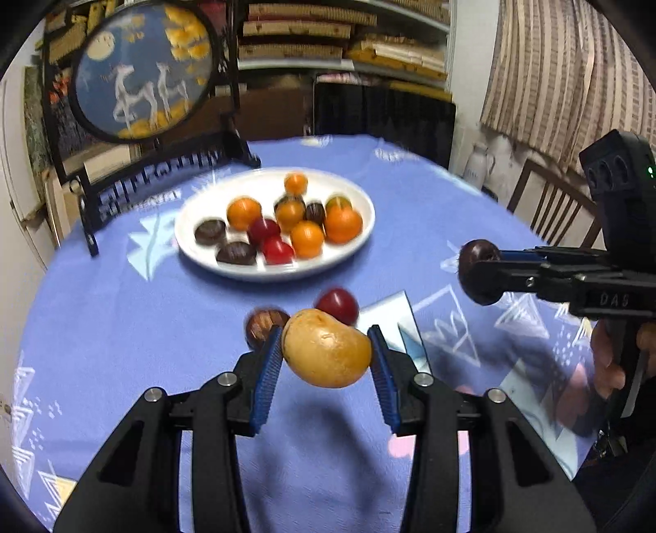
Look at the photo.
If I tell someone standing where the camera is to look right of the white jug to find the red fruit at (337, 306), is that correct advice?
Answer: No
If someone said the red fruit at (337, 306) is nearer the camera than the chestnut, would they be right or wrong?
Answer: Wrong
If a pan meant to centre the white jug went the right way but far too far, which edge of the view would the white jug drift toward, left or right?
Answer: Left
From the camera's viewpoint, should the chestnut be moved left or right to close the sideways gap to the red fruit at (337, 306)?
Answer: Left
If the photo is trimmed a little at a time from the bottom, which of the white jug or the red fruit at (337, 306) gets cut off first?
Answer: The red fruit
Comparing closeness to the camera, which of these claims is accurate: the white jug is nearer or the red fruit at (337, 306) is nearer?
Answer: The red fruit is nearer
